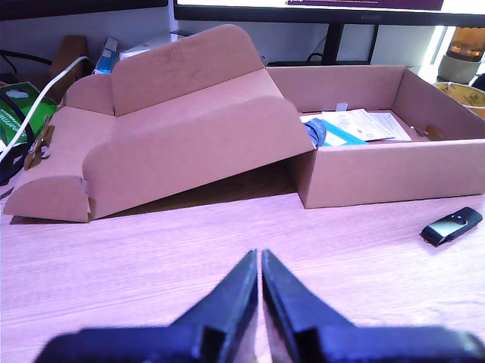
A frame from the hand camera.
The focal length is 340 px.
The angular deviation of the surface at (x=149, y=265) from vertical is 90 degrees.
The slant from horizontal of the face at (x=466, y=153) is 88 degrees.
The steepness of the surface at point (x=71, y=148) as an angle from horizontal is 13 degrees.
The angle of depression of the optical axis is 38 degrees.
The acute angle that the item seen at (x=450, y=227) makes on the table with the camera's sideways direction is 30 degrees.
